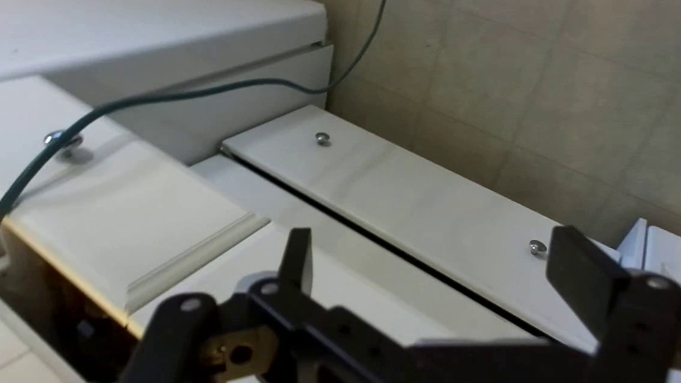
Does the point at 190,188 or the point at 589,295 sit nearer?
the point at 589,295

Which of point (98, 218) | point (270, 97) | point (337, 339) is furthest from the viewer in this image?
point (270, 97)

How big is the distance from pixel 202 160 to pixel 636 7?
2.700ft

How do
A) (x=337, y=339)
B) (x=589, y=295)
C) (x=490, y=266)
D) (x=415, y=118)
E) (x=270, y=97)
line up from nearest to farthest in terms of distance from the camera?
1. (x=337, y=339)
2. (x=589, y=295)
3. (x=490, y=266)
4. (x=270, y=97)
5. (x=415, y=118)

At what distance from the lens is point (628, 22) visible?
76.0cm

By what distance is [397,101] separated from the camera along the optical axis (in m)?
1.075

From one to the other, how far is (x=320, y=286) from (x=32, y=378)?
340 mm

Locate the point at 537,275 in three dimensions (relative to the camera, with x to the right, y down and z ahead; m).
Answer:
(0.326, 0.139, 0.728)

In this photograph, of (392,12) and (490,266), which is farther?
(392,12)

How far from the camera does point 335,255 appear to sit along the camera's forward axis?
70.1 cm

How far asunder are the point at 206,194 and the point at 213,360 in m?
0.303

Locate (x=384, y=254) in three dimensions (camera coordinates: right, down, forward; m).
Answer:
(0.072, 0.103, 0.727)

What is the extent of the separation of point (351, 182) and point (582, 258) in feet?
2.304

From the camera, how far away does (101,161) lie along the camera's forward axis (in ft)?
1.315

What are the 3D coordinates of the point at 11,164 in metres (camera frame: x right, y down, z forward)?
(-0.279, -0.023, 0.381)

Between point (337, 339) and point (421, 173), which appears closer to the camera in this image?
point (337, 339)

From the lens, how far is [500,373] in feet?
0.285

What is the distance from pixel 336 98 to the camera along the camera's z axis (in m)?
1.167

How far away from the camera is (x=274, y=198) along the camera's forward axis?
78.5 cm

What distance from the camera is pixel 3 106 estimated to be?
0.446 m

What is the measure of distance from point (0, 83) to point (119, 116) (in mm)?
180

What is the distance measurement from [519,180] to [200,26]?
0.730 m

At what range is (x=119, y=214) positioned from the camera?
1.158 feet
